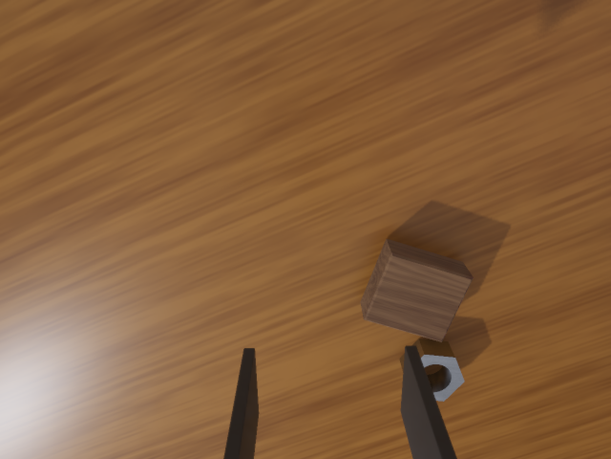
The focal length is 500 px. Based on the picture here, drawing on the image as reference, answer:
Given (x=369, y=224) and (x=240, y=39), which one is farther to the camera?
(x=369, y=224)

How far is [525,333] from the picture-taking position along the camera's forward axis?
0.803ft

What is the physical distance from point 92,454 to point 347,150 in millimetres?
218

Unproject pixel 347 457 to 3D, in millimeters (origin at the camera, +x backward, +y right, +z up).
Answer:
(-274, 23, -126)

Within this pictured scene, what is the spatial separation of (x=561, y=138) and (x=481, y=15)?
62 mm

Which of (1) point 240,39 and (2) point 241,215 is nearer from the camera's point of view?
(1) point 240,39

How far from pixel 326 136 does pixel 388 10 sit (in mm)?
54

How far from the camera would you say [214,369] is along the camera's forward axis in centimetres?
25.4

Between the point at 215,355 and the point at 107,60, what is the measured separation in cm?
14.5

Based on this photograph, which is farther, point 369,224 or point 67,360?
point 67,360

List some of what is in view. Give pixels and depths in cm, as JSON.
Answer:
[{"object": "block", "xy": [414, 291], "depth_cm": 21.7}, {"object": "nut", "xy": [444, 376], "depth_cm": 24.6}]

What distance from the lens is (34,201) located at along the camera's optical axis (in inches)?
8.77

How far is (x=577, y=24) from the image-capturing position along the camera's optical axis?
0.19 metres

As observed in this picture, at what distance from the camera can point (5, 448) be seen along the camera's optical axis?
27.4 cm

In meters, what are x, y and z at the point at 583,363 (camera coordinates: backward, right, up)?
(-0.251, 0.140, -0.068)

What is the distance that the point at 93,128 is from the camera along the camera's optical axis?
211mm

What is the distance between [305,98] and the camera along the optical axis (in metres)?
0.21

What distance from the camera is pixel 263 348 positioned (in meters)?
0.25
